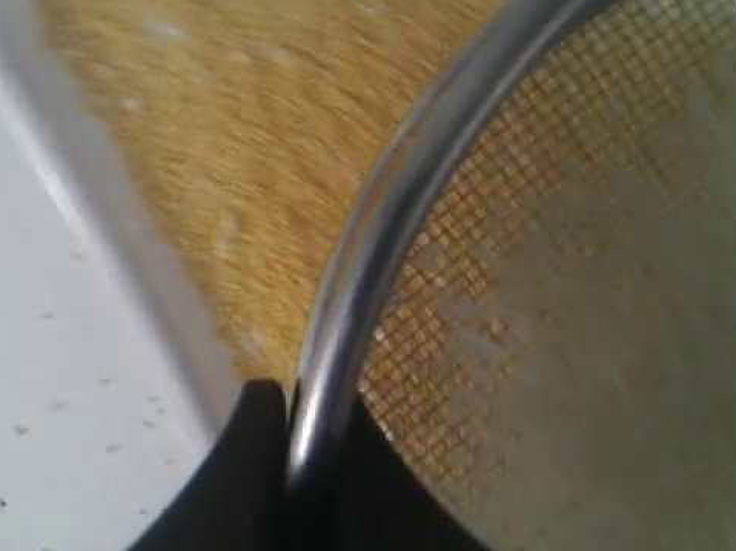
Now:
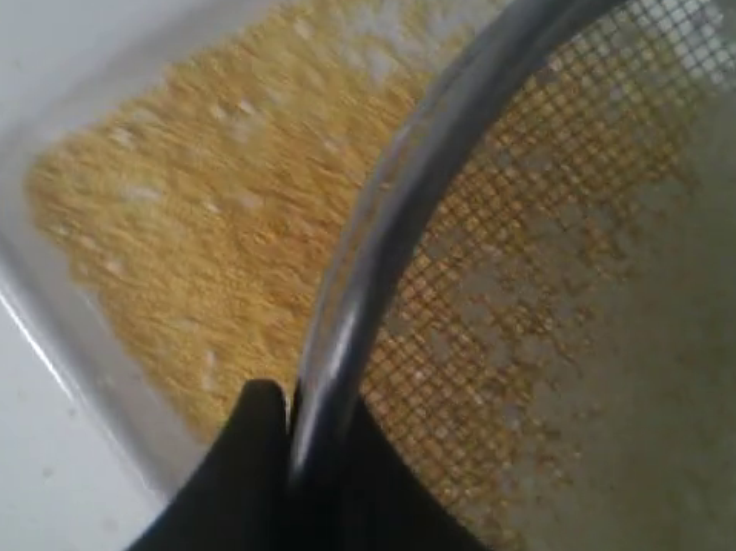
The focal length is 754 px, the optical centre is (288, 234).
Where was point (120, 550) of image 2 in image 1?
[104, 400]
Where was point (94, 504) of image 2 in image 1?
[83, 350]
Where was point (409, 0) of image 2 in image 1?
out of view
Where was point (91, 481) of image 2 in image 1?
[84, 326]
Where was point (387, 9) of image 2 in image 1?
out of view
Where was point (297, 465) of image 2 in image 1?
on the gripper
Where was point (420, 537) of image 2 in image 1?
on the gripper
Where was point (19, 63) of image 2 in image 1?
out of view
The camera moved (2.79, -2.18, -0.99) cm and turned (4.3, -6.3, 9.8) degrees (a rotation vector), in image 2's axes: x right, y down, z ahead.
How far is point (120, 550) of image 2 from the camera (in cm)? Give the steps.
Same point in image 1: (104, 400)
Lens distortion: small
With the camera's turn undone = (104, 400) rotated by (-4.3, 6.3, -9.8) degrees = (222, 479)
Disparity in x = 222 - 120 = 102 px
Pixels from centre = 222 - 288 = -66 px
Depth = (focal length * move right - pixels from centre * move ahead) / disparity = (754 * 2.79 - (-66) * (-0.99)) / 102 = (2103.66 - 65.34) / 102 = 2038.32 / 102 = 20.0 cm
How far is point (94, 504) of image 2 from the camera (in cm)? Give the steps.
Same point in image 1: (83, 350)
Lens distortion: small
With the camera's turn undone = (83, 350) rotated by (-4.3, 6.3, -9.8) degrees = (194, 431)
Disparity in x = 194 - 94 = 100 px
Pixels from centre = 194 - 288 = -94 px
Depth = (focal length * move right - pixels from centre * move ahead) / disparity = (754 * 2.79 - (-94) * (-0.99)) / 100 = (2103.66 - 93.06) / 100 = 2010.6 / 100 = 20.1 cm
